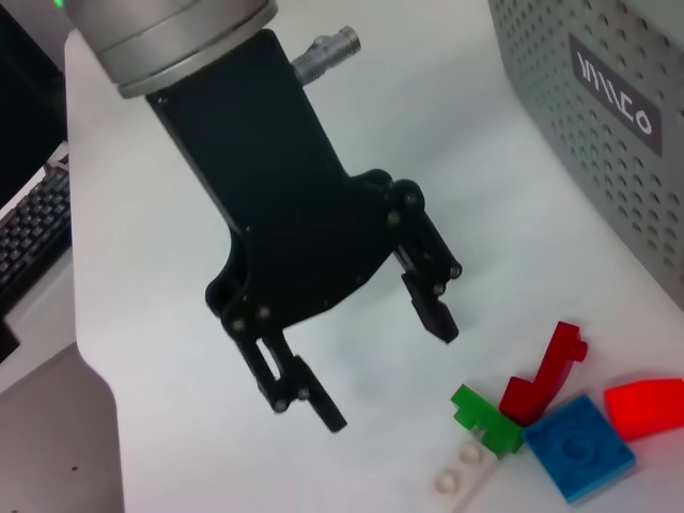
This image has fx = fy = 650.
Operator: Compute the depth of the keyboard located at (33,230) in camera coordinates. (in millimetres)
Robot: 809 mm
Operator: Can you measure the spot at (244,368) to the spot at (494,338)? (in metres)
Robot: 0.135 m
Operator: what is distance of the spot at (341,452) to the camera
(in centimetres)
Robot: 30.4 cm
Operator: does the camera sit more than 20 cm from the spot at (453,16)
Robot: Yes
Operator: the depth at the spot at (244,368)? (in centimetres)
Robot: 35.1 cm
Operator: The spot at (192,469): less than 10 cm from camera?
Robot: No
